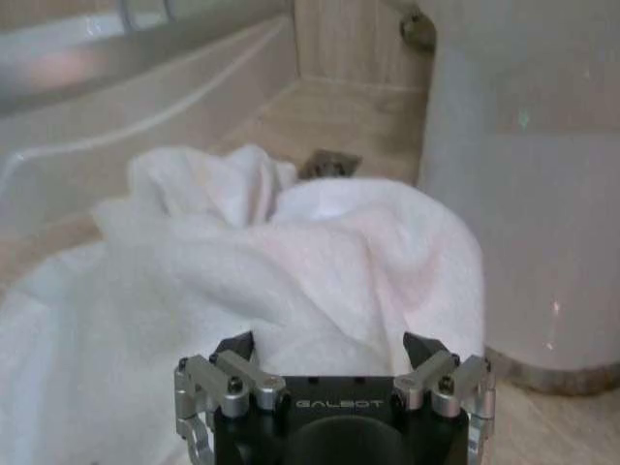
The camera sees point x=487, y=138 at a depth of 26.3 cm.
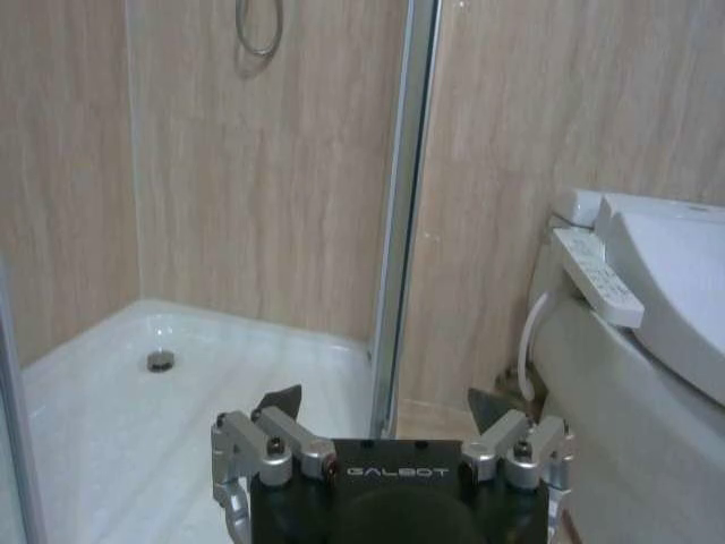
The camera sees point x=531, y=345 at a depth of 99.8 cm.
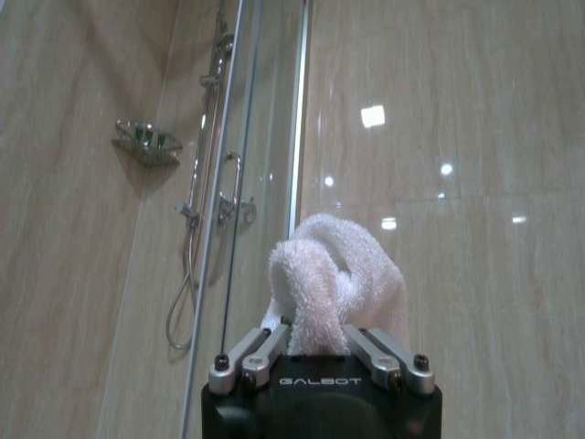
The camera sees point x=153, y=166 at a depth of 155.9 cm.
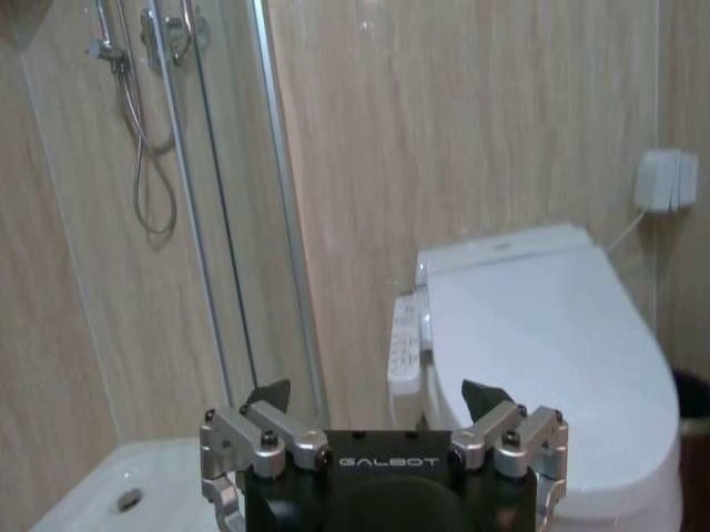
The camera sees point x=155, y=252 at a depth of 129.2 cm.
